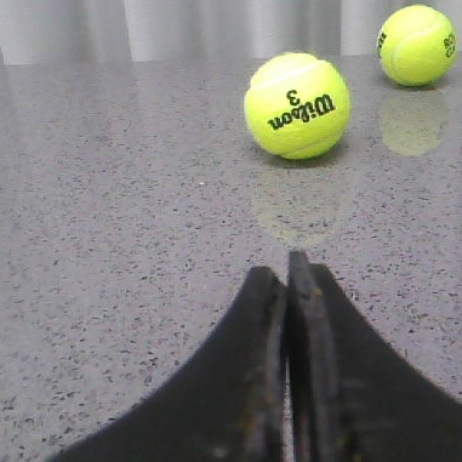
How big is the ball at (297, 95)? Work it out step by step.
Real size ~ 6.7 cm
Edges: (297, 52), (297, 159)
Apparent size = 159 - 52 = 107 px
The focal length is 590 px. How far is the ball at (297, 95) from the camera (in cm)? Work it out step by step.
Depth = focal length * real size / apparent size = 590 * 6.7 / 107 = 36.9 cm
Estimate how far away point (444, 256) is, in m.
0.277
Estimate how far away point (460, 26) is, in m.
0.638
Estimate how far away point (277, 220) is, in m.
0.317
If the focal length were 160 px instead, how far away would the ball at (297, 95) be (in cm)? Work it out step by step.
Depth = focal length * real size / apparent size = 160 * 6.7 / 107 = 10.0 cm
